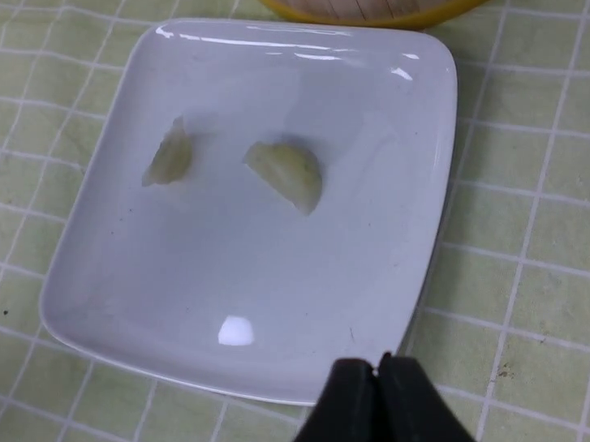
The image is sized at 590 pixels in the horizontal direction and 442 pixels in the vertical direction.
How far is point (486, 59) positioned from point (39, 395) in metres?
0.35

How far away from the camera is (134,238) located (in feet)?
1.59

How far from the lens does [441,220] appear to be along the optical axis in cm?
42.3

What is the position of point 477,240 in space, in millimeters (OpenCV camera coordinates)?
(103, 11, 411)

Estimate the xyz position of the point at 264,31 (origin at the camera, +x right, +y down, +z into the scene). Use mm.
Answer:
(-20, -126, 490)

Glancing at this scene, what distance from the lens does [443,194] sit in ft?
1.34

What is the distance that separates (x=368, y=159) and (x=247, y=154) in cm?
7.5

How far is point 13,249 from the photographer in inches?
20.52

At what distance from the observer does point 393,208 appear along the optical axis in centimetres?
42.9

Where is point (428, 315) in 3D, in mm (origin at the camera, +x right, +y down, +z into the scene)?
(75, 53, 406)

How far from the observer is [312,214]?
17.60 inches

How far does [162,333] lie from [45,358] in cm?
8.5

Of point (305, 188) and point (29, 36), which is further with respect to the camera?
point (29, 36)

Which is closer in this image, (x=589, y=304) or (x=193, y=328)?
(x=589, y=304)

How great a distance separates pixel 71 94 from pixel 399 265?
0.945ft

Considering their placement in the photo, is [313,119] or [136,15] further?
[136,15]

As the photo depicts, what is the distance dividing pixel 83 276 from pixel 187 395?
10.7cm

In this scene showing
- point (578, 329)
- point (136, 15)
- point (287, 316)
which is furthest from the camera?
point (136, 15)

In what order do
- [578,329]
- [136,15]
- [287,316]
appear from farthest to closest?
[136,15] → [287,316] → [578,329]

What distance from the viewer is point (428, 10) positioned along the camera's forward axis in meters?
0.46

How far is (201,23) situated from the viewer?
1.658 ft

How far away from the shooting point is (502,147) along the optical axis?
1.394 ft

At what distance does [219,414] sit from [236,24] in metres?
0.25
